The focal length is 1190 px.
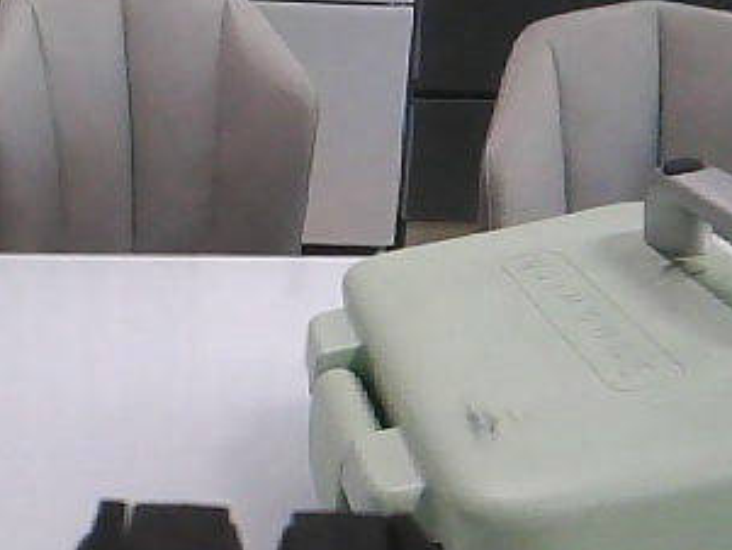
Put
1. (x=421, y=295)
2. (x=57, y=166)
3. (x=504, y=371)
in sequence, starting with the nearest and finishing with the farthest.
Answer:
(x=504, y=371) < (x=421, y=295) < (x=57, y=166)

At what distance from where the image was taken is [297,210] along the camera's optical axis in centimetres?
175.2

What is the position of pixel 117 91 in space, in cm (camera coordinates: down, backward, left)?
(-26.9, -173.4, 36.3)

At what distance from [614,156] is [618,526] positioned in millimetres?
1131

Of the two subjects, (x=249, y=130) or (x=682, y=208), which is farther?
(x=249, y=130)

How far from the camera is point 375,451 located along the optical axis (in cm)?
41.6

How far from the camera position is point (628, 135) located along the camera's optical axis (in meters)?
1.46

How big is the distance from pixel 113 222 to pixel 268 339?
1049mm

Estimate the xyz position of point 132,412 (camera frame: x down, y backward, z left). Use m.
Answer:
(0.075, -0.639, 0.127)

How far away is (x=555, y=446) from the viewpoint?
38.4 centimetres

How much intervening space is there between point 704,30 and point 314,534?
57.35 inches

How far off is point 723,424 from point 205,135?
1.44m

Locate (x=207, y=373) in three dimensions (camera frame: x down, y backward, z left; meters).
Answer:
(0.058, -0.698, 0.093)

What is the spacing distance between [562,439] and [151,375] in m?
0.35

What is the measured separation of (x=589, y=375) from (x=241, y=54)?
1.38m

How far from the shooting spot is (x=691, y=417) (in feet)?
1.27

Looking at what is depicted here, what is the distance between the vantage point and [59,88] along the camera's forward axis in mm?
1671

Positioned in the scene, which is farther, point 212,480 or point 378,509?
point 212,480

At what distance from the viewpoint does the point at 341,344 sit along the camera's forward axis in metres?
0.52

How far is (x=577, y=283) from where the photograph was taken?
19.87 inches

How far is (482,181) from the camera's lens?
1349 millimetres

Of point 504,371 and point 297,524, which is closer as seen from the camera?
point 297,524

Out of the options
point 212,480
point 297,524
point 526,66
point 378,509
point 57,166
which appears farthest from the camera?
point 57,166
